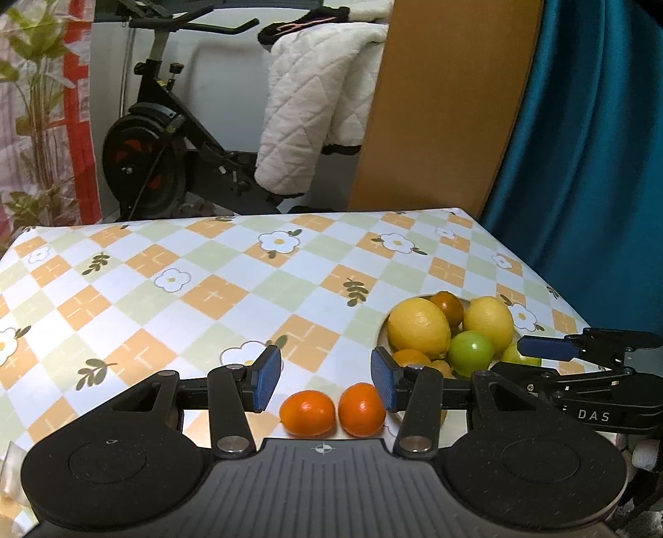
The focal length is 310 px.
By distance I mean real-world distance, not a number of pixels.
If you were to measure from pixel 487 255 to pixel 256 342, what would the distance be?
16.36 inches

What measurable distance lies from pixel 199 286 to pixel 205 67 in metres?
1.198

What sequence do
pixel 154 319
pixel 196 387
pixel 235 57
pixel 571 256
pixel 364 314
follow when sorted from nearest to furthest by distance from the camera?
1. pixel 196 387
2. pixel 154 319
3. pixel 364 314
4. pixel 571 256
5. pixel 235 57

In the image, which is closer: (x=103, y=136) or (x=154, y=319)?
(x=154, y=319)

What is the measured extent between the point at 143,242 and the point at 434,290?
0.397m

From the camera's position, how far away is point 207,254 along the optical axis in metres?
0.372

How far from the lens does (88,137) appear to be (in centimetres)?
69.3

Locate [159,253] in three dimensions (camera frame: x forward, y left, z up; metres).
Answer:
(0.359, 0.212, 0.035)

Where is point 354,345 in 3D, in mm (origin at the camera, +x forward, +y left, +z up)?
(300, -30, -64)

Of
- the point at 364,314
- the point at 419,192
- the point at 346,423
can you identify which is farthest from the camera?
the point at 419,192

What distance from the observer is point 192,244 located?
382 millimetres

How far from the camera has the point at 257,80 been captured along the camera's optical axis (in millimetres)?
1041

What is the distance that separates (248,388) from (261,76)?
128.0 centimetres

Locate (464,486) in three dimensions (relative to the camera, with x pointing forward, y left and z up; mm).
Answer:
(42, -25, -37)

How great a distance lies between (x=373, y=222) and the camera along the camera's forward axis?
0.507 m

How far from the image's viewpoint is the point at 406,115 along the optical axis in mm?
554

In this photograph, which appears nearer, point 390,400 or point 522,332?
point 390,400

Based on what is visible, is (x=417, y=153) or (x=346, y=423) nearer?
(x=346, y=423)

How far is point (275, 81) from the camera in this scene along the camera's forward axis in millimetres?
700

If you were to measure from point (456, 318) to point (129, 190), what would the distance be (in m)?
1.296

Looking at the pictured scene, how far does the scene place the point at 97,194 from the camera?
0.830 meters

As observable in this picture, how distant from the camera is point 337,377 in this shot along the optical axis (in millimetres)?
268

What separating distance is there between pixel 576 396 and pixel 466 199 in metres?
0.604
